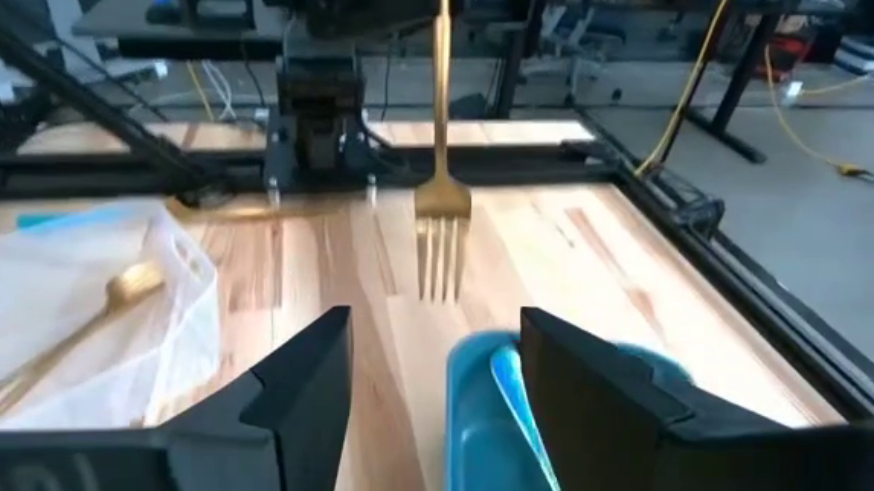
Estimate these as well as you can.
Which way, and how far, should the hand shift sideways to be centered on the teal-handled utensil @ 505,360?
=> Right: 2.2 in.
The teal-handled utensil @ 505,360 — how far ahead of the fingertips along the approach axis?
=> Approx. 6.2 in.
